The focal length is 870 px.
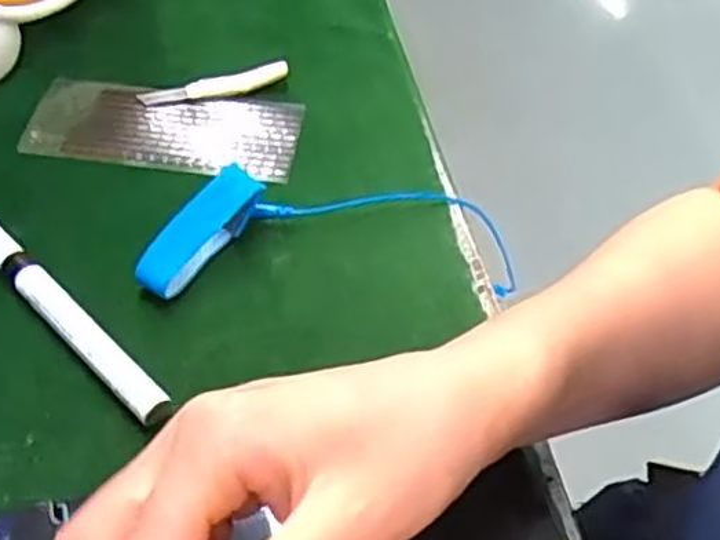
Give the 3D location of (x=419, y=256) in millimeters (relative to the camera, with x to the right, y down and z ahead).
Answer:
(30, -7, 445)

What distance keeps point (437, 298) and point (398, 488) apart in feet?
0.69

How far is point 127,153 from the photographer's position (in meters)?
0.47

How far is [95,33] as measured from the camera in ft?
1.75

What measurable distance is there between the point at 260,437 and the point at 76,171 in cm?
28.4

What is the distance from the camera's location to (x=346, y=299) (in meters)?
0.43

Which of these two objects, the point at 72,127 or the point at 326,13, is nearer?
the point at 72,127

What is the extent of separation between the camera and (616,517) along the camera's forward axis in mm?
426

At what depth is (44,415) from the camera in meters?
0.37

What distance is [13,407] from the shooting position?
37.6 cm

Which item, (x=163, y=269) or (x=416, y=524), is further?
(x=163, y=269)

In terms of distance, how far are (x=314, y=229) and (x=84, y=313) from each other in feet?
0.41

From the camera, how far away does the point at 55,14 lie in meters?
0.52

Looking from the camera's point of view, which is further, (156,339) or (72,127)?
(72,127)

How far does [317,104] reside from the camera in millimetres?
507

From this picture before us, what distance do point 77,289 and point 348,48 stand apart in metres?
0.23

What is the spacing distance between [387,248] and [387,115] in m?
0.10

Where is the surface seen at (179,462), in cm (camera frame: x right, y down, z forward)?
(-4.6, 4.9, 22.2)

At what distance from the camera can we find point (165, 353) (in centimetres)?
39.2

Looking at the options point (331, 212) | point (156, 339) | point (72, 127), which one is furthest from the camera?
point (72, 127)

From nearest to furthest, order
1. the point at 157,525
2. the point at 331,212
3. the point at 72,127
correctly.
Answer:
1. the point at 157,525
2. the point at 331,212
3. the point at 72,127

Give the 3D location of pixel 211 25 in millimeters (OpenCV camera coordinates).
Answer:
(-96, -158, 560)

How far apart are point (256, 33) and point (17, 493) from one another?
0.32 metres
